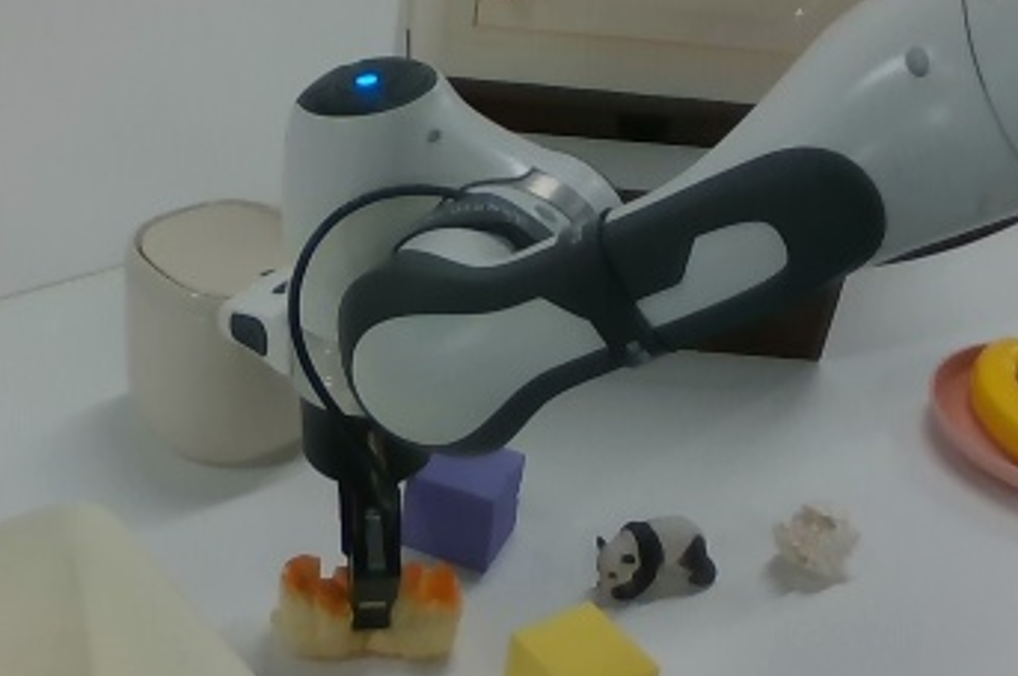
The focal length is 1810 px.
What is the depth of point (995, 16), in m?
0.672
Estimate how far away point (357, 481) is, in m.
0.985
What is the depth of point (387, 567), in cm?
98.7
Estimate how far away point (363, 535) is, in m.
1.005
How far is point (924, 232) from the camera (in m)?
0.711
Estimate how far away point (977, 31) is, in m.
0.676
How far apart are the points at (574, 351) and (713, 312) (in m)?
0.063
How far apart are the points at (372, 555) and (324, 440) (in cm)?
7.0
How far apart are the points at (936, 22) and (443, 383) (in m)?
0.249
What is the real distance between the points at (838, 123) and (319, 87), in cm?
27.5
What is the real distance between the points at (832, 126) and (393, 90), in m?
0.234
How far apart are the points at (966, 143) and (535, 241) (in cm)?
20.5
